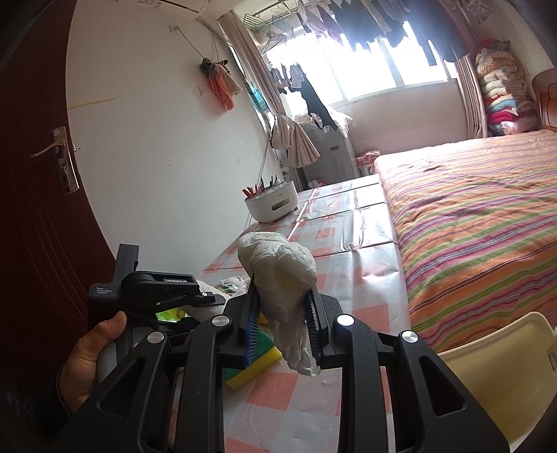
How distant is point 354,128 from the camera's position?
2344 mm

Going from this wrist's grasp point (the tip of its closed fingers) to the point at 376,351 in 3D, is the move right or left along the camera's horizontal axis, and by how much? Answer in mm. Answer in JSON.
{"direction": "right", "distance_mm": 32}

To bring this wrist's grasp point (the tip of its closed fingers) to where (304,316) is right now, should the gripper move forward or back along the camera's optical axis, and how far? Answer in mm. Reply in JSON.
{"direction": "back", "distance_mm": 24}

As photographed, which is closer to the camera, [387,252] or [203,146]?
[387,252]

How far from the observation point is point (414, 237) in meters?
0.402

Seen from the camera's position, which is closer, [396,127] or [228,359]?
[228,359]

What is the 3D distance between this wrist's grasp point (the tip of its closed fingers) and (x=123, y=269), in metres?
0.179

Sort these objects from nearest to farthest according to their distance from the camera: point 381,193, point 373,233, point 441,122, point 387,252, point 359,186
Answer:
1. point 387,252
2. point 373,233
3. point 381,193
4. point 359,186
5. point 441,122

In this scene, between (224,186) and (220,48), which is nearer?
(224,186)

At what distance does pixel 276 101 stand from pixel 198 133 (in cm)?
96.9

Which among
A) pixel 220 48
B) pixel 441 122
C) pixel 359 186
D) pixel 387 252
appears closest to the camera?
pixel 387 252

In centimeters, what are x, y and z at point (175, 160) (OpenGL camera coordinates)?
(-48.1, 31.6, -87.3)

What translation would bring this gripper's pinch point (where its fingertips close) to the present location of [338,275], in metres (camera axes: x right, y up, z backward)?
(0.110, -0.053, -0.265)

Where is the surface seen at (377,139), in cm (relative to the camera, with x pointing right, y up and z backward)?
(120.3, 110.2, -229.0)

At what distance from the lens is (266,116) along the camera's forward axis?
170.7 cm

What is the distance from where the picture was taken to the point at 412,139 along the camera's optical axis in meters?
2.113

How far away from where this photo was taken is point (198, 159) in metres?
1.003

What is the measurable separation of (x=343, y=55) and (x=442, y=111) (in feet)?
4.688

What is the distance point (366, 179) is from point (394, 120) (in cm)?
187.8

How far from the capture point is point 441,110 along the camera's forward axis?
177.5 cm

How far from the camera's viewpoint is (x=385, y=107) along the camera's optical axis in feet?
6.817

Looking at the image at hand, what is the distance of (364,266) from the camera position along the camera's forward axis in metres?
0.385

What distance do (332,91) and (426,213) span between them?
97.67 inches

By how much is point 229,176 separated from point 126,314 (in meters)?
1.135

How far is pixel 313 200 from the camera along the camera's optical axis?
939mm

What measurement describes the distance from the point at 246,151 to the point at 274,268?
1.435 m

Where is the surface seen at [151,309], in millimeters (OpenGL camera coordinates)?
(-122, -77, -166)
